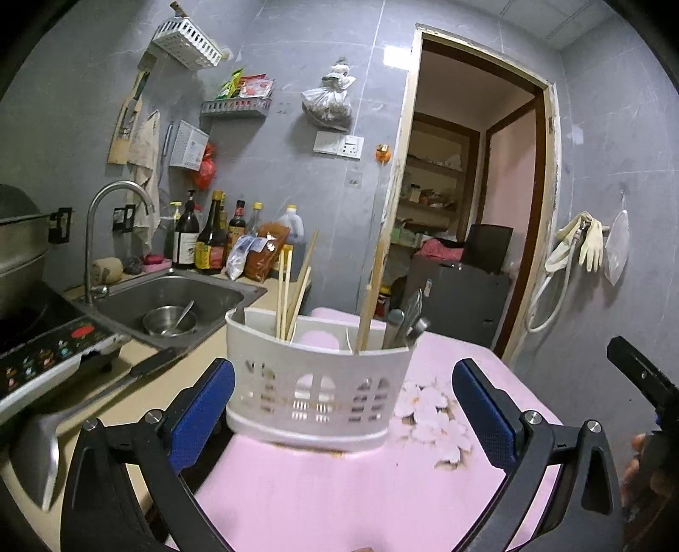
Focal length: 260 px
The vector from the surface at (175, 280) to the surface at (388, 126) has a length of 90 centimetres.
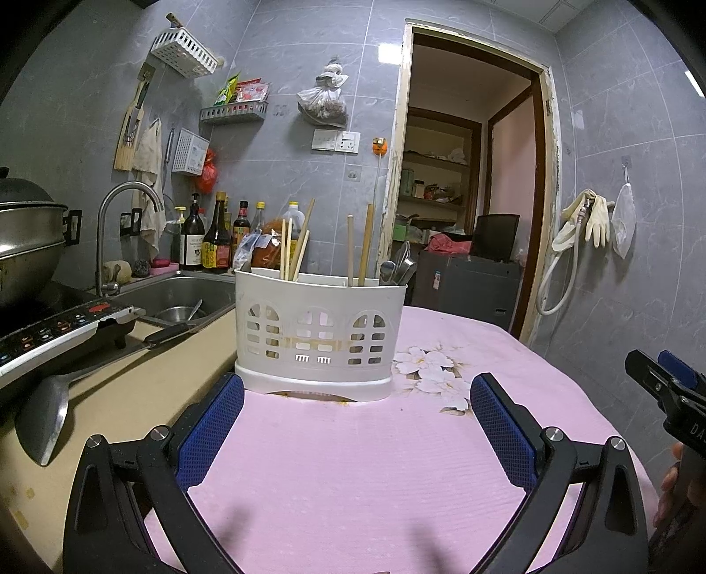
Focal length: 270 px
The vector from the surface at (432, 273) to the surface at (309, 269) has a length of 82 centimetres.
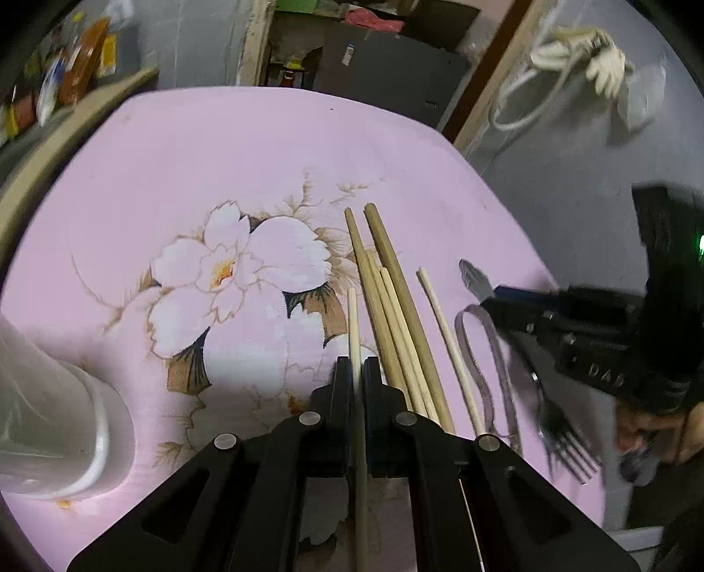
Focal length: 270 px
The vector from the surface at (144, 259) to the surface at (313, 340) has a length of 11 centimetres.
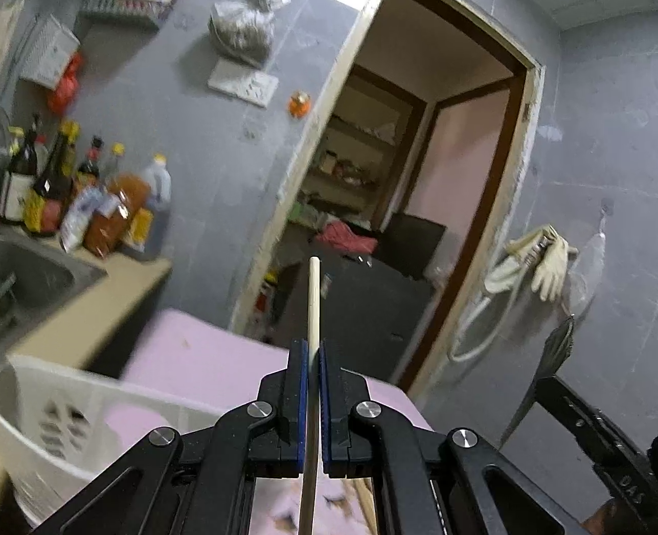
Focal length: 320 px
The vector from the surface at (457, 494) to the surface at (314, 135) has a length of 84 centimetres.
